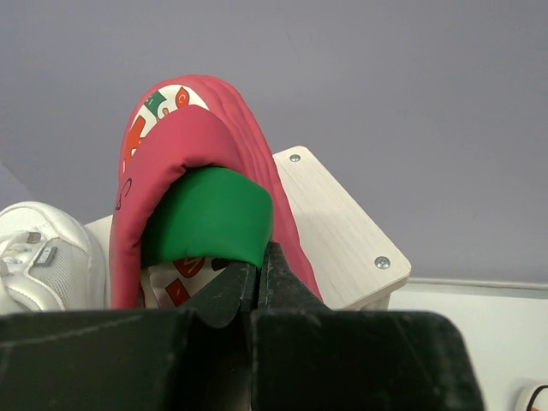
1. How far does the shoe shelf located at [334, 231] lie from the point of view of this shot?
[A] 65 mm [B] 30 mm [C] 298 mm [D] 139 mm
[C]
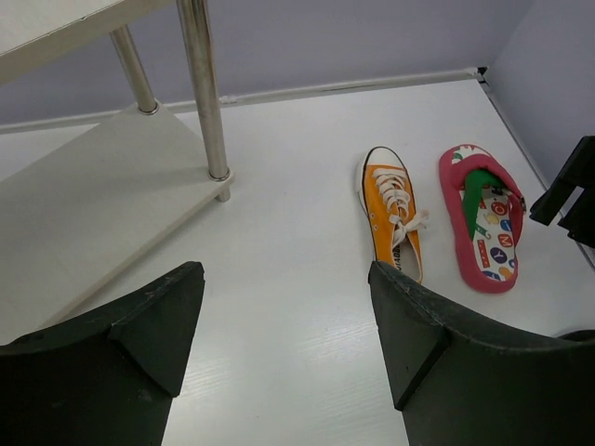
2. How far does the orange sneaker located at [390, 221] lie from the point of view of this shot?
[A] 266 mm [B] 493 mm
[B]
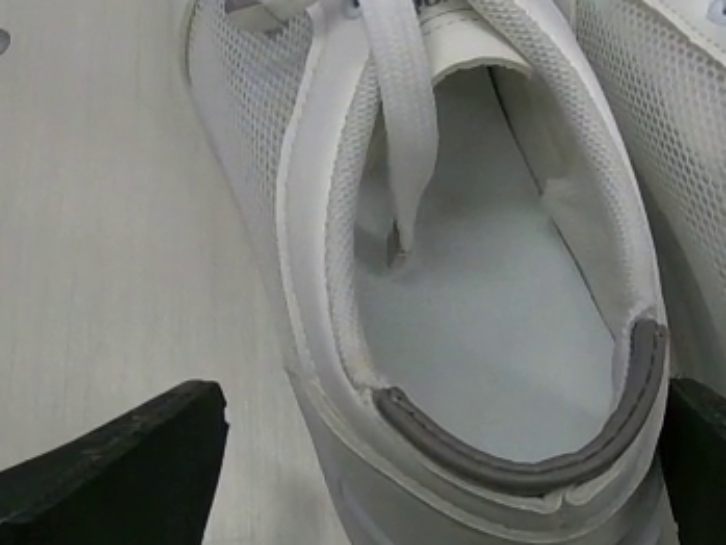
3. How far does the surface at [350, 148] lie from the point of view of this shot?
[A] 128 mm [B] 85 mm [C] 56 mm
[A]
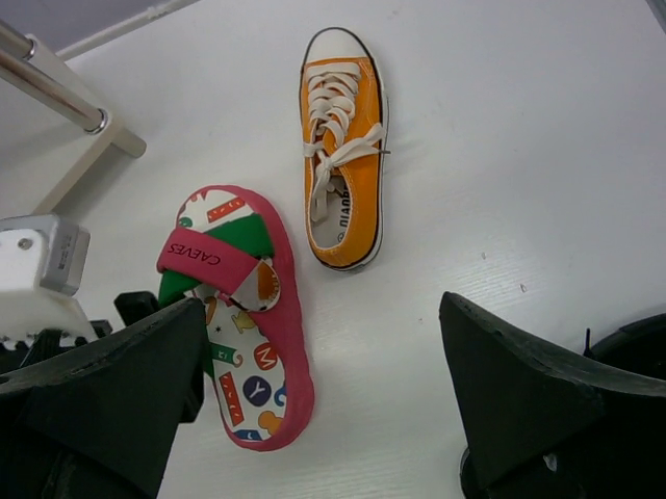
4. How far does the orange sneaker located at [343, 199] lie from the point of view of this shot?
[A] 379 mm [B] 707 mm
[A]
